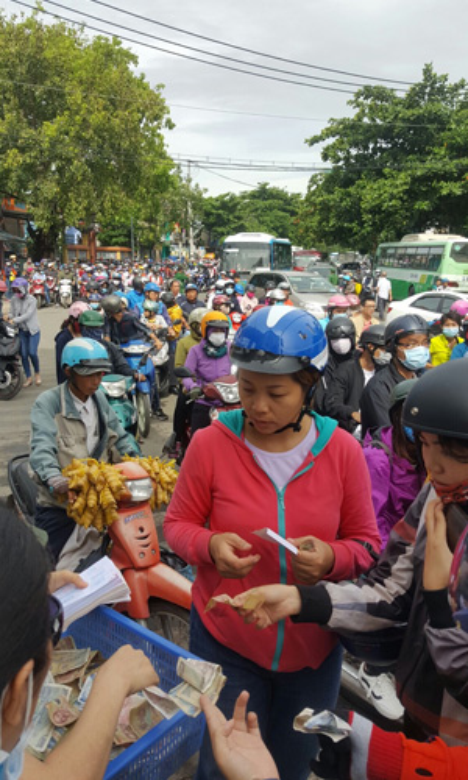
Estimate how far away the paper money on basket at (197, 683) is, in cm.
164.6
